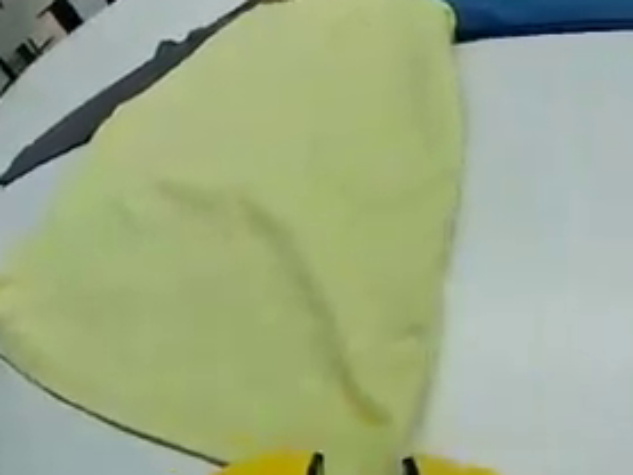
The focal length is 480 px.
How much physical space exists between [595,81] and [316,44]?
0.198m

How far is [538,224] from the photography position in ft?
0.512

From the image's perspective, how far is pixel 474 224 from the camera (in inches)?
6.67

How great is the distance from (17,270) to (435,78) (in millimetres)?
357

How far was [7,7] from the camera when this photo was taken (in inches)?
179.19

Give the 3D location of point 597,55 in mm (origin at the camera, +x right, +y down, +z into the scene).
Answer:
(134, -88, 192)

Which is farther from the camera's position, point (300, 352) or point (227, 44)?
point (227, 44)

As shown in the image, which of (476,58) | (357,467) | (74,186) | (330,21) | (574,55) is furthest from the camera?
(74,186)

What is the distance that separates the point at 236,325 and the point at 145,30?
671 mm

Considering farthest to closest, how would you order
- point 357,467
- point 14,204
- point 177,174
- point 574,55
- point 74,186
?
point 14,204, point 74,186, point 177,174, point 574,55, point 357,467

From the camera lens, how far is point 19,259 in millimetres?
368

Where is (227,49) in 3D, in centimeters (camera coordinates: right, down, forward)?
(-8.2, -16.9, 40.6)

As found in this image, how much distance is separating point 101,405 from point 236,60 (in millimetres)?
285

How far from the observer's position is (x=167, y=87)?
41.5 centimetres

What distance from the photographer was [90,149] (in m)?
0.420

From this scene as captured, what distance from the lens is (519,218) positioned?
16.2 cm

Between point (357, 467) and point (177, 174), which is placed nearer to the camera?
point (357, 467)

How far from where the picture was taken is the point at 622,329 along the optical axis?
119 millimetres

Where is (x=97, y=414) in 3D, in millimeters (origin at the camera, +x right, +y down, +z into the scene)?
(-107, 85, 205)

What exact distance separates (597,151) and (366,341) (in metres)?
0.114

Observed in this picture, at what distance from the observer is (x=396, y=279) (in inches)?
6.70

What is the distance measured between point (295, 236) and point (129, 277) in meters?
0.111

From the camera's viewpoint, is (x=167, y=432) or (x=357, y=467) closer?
(x=357, y=467)
